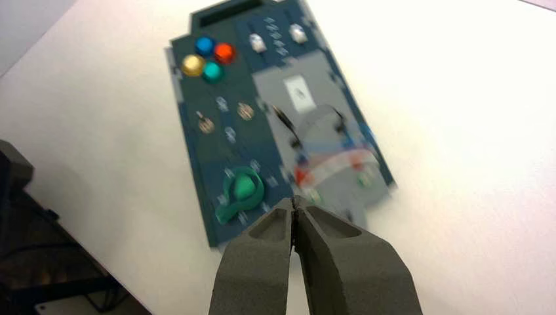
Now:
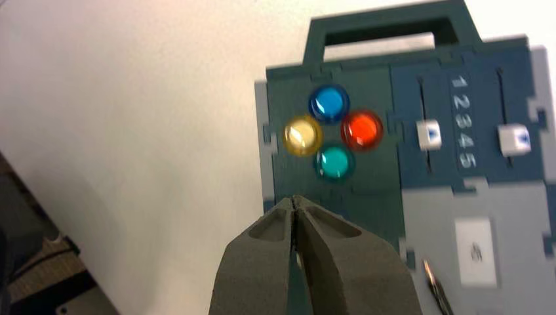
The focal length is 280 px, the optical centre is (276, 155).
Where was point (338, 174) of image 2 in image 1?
[217, 77]
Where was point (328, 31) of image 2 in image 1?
[201, 16]
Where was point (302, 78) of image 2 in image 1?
[189, 39]
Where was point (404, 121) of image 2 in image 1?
[245, 43]
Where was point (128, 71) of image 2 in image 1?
[93, 86]
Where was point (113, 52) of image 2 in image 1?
[82, 78]
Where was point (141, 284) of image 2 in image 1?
[110, 222]
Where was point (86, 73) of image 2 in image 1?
[63, 95]
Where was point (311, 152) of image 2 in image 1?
[199, 71]
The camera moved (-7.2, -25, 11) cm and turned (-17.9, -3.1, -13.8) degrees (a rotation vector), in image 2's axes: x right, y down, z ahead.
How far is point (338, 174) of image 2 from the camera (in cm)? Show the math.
In image 1: (217, 77)
Lens distortion: small
Without the rotation = (217, 77) rotated by (17.9, 3.1, 13.8) degrees = (259, -41)
Shift in y = -41 - 174 = -215 px
Pixels from centre = -41 - 155 = -196 px
Depth = (focal length * move down - pixels from centre * move ahead) / shift = (280 * (-25) - (-196) * 11) / (-215) = (-7000 - (-2156)) / (-215) = -4844 / (-215) = 22.5 cm
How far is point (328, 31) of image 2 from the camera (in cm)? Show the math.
In image 1: (201, 16)
Lens distortion: small
Without the rotation = (201, 16) rotated by (17.9, 3.1, 13.8) degrees = (256, -132)
Shift in y = -132 - 31 = -163 px
Pixels from centre = -132 - 155 = -287 px
Depth = (focal length * move down - pixels from centre * move ahead) / shift = (280 * (-25) - (-287) * 11) / (-163) = (-7000 - (-3157)) / (-163) = -3843 / (-163) = 23.6 cm
